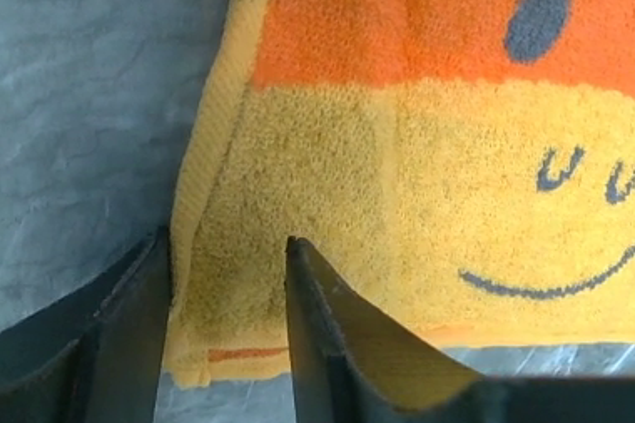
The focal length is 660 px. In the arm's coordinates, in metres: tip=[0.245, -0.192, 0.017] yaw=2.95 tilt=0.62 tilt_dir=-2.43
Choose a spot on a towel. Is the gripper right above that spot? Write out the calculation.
Towel: pixel (500, 74)
Spot straight below the gripper: (221, 243)
Error right in the image ≈ 0.073 m
Error up in the image ≈ 0.034 m
Image right, in the arm's axes = (cos(yaw), sin(yaw)) = (cos(2.95), sin(2.95)) = (-0.982, 0.190)
Image up, in the arm's axes = (-sin(yaw), cos(yaw)) = (-0.190, -0.982)
Move = error right × image right + error up × image up = 0.073 × (-0.982, 0.190) + 0.034 × (-0.190, -0.982) = (-0.078, -0.020) m
New position = tip + move = (0.245, -0.192) + (-0.078, -0.020) = (0.167, -0.212) m
Length of the move = √((-0.078)² + (-0.020)²) = 0.081 m
Lined up (within 0.02 m)? 0.081 ≥ 0.02, so no
